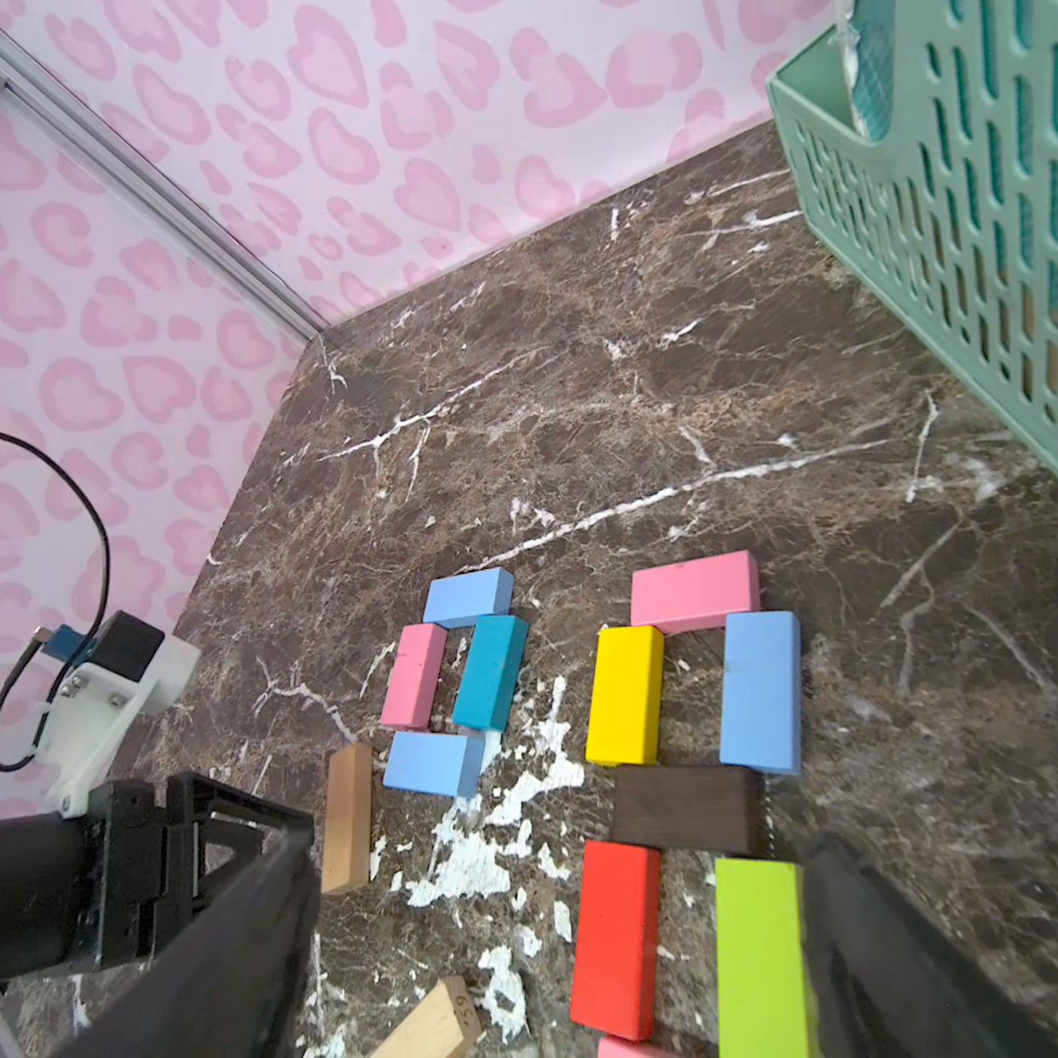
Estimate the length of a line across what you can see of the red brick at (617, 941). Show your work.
True size ≈ 3.2 cm
Edge pixels: (577, 937), (656, 945)
Apparent size = √((656 - 577)² + (945 - 937)²) = 79 px
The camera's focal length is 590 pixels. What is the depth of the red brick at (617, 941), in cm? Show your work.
Distance = focal length · true size / apparent size = 590 · 3.2 / 79 = 23.9 cm
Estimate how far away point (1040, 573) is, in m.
0.22
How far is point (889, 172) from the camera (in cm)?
23.1
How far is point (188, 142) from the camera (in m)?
0.63
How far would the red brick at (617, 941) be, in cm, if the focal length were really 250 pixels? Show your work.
Distance = focal length · true size / apparent size = 250 · 3.2 / 79 = 10.1 cm
